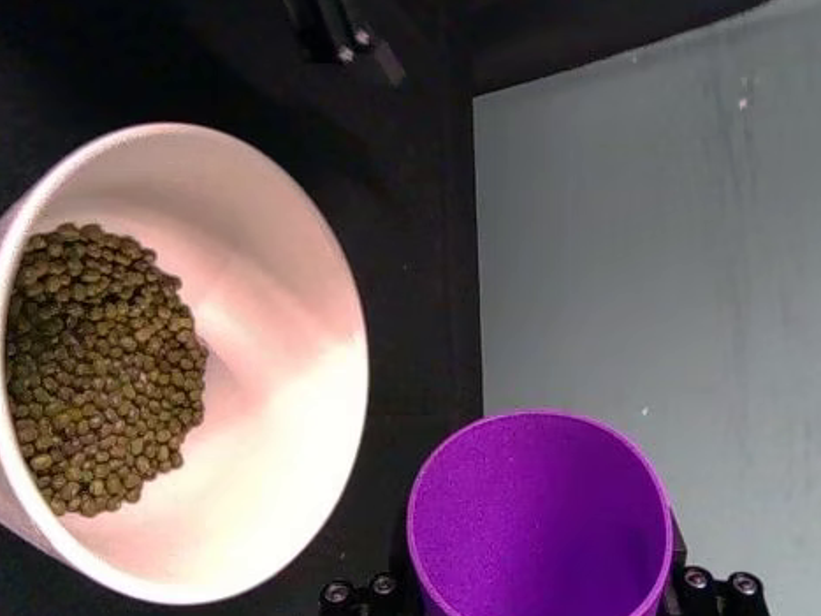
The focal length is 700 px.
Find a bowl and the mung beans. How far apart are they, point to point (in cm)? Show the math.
Bowl: pixel (285, 382), depth ≈ 26.5 cm
Mung beans: pixel (102, 366), depth ≈ 23.2 cm
Gap across the image ≈ 5.3 cm
Depth gap = 26.5 − 23.2 = 3.3 cm
Straight-line distance = √(gap across the image² + depth gap²) = √(5.3² + 3.3²) = 6.2 cm
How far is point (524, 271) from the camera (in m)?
0.836
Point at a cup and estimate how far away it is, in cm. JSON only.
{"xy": [540, 544], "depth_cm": 16.7}
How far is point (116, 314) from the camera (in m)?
0.237
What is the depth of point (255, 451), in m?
0.255
